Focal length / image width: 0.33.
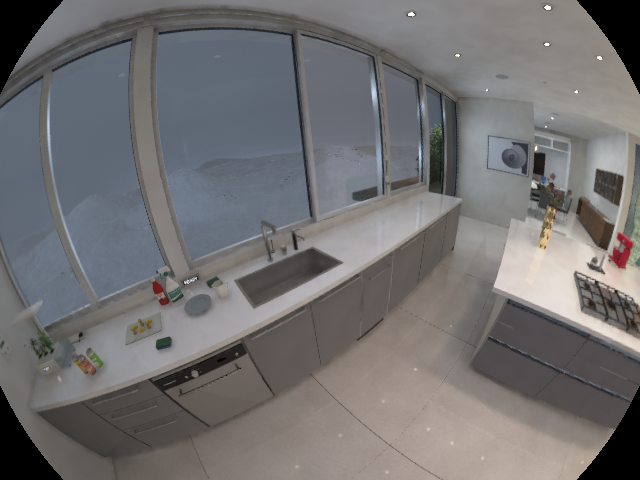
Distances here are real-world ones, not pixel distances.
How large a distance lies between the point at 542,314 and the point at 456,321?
1.186 m

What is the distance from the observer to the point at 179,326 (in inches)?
38.93

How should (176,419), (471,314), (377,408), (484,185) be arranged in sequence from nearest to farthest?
(176,419) → (377,408) → (471,314) → (484,185)

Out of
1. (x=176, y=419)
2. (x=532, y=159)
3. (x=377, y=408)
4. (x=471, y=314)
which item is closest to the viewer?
(x=176, y=419)

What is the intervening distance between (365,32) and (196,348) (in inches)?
117.36

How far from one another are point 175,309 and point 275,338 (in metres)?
0.704

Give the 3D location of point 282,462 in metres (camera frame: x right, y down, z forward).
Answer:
(-0.260, 1.541, 0.865)

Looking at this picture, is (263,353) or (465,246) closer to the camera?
(263,353)

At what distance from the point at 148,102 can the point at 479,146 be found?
5.739 metres

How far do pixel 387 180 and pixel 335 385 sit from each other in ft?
7.628

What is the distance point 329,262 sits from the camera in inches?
63.98

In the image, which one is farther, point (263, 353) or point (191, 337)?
point (263, 353)

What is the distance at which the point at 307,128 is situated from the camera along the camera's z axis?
162.8 cm

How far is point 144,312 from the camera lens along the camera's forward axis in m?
1.076

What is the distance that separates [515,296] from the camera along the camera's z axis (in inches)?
35.77

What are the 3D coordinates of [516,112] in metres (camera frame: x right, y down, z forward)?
(4.246, -2.755, 2.537)

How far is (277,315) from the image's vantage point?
1097 mm

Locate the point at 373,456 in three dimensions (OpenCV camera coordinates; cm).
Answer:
(36.5, 147.6, 86.6)

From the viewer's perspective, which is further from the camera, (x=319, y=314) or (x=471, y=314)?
(x=471, y=314)

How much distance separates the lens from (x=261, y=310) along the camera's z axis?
112.1 cm

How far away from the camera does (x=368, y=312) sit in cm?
176.7

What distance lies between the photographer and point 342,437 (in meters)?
1.043

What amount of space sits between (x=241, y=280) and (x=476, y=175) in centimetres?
535.7
